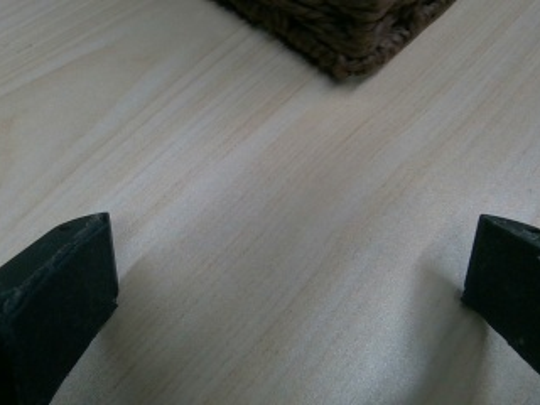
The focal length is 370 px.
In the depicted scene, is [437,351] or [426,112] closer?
[437,351]

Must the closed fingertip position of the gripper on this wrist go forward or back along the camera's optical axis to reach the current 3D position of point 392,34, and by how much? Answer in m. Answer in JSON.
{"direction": "forward", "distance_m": 0.024}

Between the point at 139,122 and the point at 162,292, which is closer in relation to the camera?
the point at 162,292

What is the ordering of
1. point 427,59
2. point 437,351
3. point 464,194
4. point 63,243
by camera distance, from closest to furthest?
point 63,243
point 437,351
point 464,194
point 427,59

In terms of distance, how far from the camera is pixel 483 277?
0.08m

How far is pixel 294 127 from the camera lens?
0.13 metres

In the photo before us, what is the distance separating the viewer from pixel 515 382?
0.300 ft

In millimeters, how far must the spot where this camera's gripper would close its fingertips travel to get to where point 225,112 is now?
48

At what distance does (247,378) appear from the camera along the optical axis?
0.09 meters

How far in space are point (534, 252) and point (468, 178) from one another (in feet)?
0.18

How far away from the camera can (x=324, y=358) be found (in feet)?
0.30

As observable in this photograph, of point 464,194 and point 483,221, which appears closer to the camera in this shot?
point 483,221

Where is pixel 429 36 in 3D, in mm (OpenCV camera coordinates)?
(63, -66, 147)

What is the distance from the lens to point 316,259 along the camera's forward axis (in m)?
0.10

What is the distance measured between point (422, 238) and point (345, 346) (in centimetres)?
3.9

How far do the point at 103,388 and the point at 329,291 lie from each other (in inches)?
2.48

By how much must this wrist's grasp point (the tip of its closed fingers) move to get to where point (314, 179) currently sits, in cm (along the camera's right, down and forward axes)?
(0.8, -1.5, 0.3)

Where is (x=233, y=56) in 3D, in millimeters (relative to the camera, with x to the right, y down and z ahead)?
(-14, -57, 142)

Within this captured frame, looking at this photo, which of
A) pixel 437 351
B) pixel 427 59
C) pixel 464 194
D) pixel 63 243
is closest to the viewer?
pixel 63 243

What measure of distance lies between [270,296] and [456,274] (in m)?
0.05

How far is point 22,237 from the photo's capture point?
107mm

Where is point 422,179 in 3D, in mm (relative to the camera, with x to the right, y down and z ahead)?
(48, -7, 117)

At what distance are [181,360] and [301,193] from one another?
0.191ft

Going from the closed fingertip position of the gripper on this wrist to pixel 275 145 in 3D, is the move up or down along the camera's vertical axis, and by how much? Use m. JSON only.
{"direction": "up", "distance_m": 0.026}

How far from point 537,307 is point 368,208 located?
0.170 ft

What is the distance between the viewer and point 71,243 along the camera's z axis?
69mm

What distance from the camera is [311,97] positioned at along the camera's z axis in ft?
0.43
